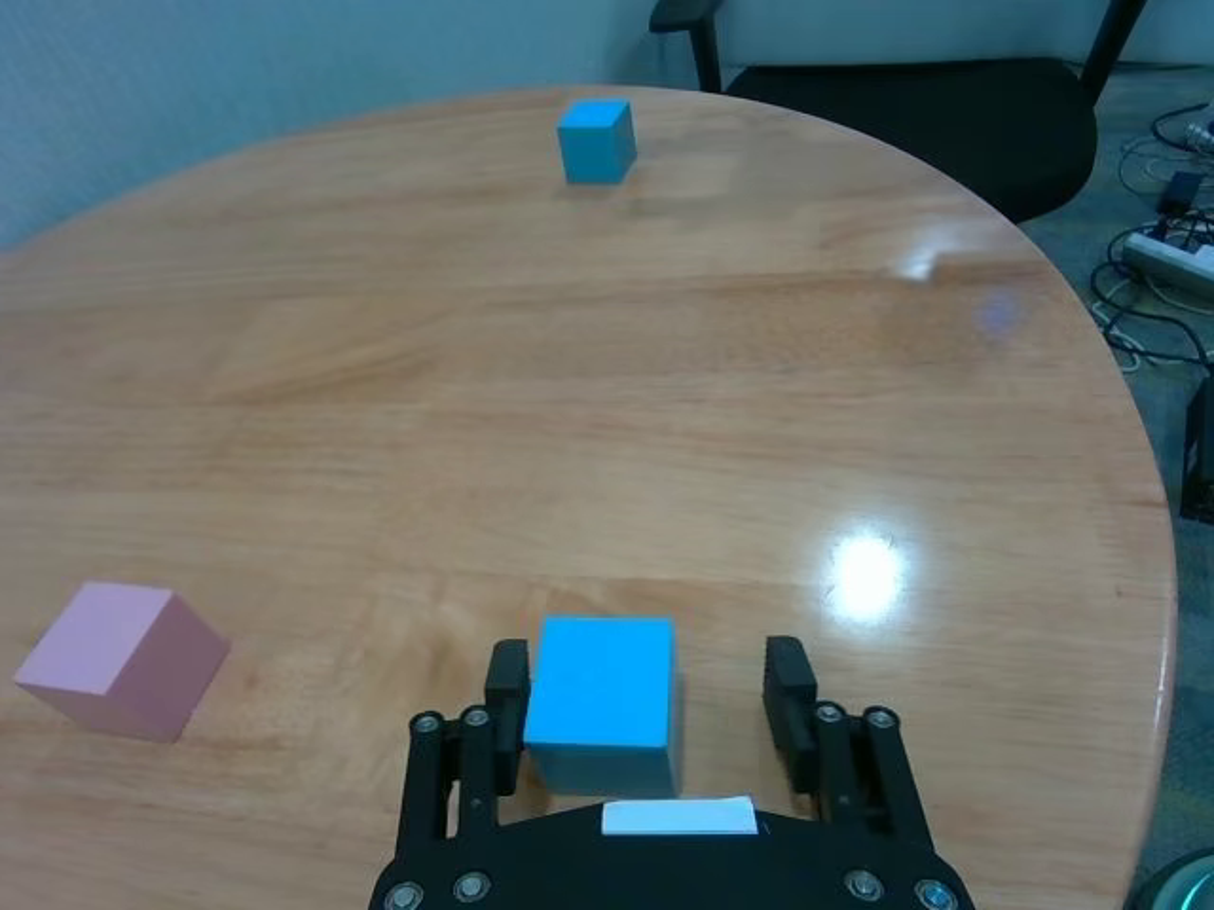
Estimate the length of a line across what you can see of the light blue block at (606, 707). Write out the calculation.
Actual span ≈ 3.1 cm
Opposite edges: (526, 707), (676, 707)
Span in the image = 676 - 526 = 150 px
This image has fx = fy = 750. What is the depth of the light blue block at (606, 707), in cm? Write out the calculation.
Distance from the camera = focal length × actual span / span in the image = 750 × 3.1 / 150 = 15.5 cm
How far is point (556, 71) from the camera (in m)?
0.998
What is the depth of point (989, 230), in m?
0.302
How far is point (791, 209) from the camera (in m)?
0.337
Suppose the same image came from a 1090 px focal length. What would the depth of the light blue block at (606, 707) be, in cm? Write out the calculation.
Distance from the camera = focal length × actual span / span in the image = 1090 × 3.1 / 150 = 22.5 cm
